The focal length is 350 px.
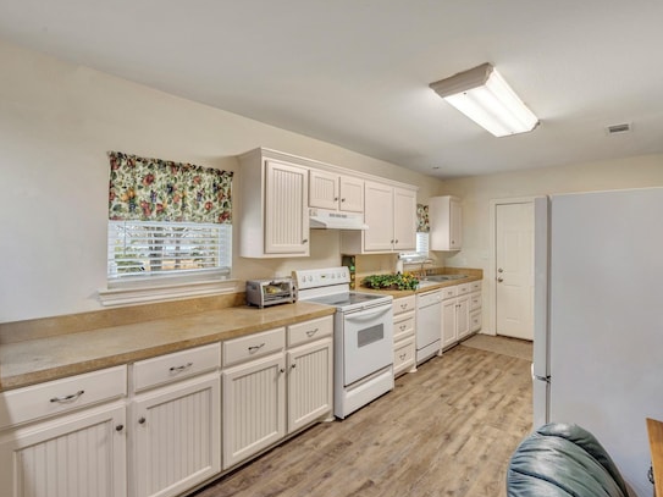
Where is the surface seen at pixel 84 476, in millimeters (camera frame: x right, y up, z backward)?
(-1088, -1008, -1512)

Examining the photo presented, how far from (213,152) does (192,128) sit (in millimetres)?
210

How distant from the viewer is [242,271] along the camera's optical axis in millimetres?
2803

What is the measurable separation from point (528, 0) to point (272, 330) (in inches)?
84.1

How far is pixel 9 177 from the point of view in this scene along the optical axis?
179 cm

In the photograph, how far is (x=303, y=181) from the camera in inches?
115

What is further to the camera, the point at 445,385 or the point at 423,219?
the point at 423,219

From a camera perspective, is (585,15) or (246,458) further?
(246,458)

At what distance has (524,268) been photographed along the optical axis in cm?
489

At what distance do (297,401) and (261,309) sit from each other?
0.70 m

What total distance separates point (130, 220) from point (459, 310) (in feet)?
13.1

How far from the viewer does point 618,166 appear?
418cm

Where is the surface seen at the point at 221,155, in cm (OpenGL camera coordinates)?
(-84, 71, -267)

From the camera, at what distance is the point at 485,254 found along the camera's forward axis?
5.25 metres

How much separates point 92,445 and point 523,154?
4555 millimetres

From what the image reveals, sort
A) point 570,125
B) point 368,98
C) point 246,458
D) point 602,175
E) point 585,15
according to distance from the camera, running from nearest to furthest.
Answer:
point 585,15, point 246,458, point 368,98, point 570,125, point 602,175

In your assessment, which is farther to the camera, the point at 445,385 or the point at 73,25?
the point at 445,385

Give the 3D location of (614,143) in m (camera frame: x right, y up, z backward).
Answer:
(2.88, 1.06, -3.54)

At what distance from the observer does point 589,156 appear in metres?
4.10

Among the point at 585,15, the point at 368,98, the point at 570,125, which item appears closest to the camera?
the point at 585,15

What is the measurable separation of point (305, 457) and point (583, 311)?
1.84 metres

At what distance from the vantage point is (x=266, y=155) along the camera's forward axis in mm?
2629

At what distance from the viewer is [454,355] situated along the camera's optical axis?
4276mm
